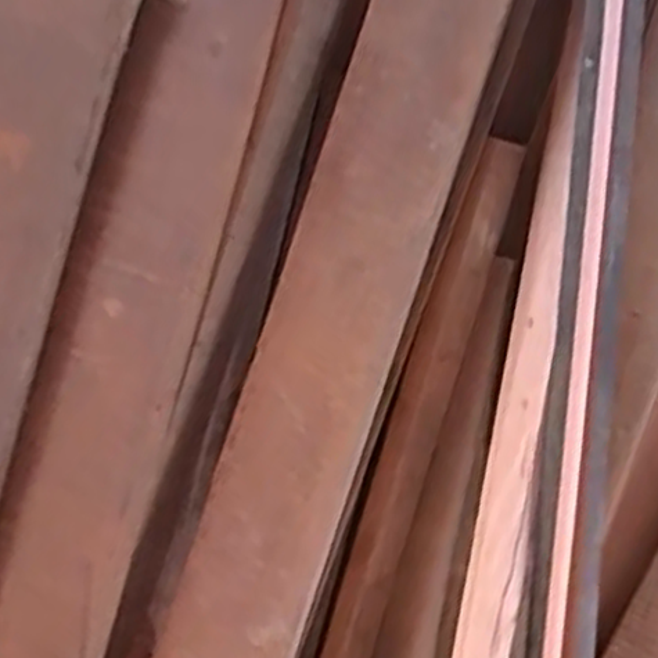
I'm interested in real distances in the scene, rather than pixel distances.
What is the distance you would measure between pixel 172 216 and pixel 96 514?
257 mm

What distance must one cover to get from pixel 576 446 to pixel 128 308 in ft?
1.29

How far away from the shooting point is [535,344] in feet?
2.97

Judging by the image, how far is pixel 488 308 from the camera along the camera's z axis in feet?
3.04

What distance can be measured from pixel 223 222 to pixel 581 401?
33.4 centimetres

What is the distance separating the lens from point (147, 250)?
0.88 metres

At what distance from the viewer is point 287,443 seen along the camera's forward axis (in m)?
0.89

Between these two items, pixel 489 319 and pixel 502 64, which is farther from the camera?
pixel 489 319

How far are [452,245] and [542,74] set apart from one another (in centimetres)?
17.3

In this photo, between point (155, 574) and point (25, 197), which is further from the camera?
point (155, 574)

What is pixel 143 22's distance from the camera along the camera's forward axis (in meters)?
0.85

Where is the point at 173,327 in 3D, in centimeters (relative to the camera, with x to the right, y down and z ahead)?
(-13.0, -0.1, 88.5)

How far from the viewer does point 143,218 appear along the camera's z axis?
872mm

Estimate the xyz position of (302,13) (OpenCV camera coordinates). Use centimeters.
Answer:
(-2.2, -26.1, 85.5)

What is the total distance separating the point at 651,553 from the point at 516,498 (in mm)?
230

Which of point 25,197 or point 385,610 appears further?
point 385,610

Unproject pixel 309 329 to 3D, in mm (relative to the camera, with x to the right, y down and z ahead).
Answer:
(-16, 0, 881)

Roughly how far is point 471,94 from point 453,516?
0.38 metres

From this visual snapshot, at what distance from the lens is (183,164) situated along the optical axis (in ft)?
2.85

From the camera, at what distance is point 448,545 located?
3.116 ft

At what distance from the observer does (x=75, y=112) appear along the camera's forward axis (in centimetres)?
83.2
